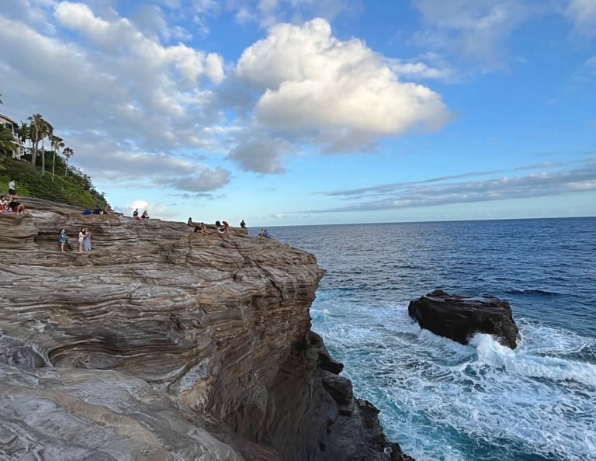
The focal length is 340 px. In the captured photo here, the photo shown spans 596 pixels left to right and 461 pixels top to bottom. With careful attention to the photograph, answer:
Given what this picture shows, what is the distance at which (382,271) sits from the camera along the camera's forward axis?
224 feet

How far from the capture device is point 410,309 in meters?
39.8

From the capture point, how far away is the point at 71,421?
6.52m

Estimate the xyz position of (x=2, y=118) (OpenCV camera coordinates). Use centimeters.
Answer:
(-5606, -2129, 6431)

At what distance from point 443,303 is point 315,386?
20375 mm

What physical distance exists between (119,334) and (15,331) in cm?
299

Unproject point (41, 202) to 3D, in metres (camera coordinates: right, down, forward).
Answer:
(-14.08, -1.51, 18.59)

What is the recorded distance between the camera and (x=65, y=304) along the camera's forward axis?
12.3 metres

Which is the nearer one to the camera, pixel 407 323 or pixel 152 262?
pixel 152 262

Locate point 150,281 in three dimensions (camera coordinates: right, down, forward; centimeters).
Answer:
(-637, 219, 1459)

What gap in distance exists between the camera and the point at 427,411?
73.3 ft

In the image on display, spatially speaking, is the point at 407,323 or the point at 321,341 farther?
the point at 407,323

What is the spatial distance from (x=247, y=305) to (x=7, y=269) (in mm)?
9891

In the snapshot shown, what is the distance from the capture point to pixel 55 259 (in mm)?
14477

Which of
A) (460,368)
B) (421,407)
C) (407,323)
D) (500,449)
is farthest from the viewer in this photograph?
(407,323)

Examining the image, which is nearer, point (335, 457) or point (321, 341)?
point (335, 457)

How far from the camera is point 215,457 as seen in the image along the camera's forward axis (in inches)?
282

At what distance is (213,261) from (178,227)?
164 inches

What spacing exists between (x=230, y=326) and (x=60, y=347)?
21.1 ft

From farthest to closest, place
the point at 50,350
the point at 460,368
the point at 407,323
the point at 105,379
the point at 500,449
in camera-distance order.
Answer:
the point at 407,323 > the point at 460,368 > the point at 500,449 > the point at 50,350 > the point at 105,379

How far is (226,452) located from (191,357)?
19.8 ft

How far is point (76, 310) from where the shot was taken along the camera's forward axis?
487 inches

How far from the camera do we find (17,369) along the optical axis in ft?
27.8
